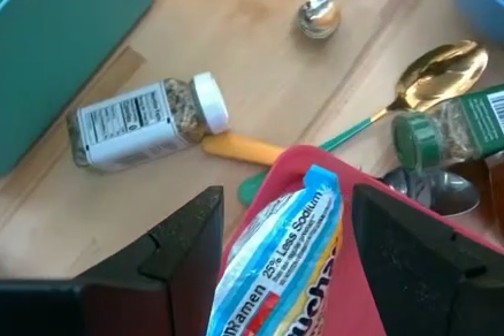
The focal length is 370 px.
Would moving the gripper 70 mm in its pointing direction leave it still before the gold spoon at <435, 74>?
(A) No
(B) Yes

B

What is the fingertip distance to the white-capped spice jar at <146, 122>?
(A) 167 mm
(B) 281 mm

A

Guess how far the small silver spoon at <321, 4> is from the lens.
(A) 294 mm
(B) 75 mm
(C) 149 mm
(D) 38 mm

A

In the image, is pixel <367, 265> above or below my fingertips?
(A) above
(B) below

B

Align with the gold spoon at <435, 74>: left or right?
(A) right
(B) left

A

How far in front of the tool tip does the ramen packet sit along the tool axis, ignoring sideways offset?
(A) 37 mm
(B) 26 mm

A

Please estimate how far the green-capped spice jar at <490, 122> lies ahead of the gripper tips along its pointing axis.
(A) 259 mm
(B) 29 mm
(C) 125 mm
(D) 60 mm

C

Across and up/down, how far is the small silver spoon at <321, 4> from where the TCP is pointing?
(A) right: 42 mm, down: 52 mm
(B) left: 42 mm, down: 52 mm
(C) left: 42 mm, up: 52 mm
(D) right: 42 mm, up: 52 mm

D

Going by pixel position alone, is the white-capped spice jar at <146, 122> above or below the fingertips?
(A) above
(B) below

A

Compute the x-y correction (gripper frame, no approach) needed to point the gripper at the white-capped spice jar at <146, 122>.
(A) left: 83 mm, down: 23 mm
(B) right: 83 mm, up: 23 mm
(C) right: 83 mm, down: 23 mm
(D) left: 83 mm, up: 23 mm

A

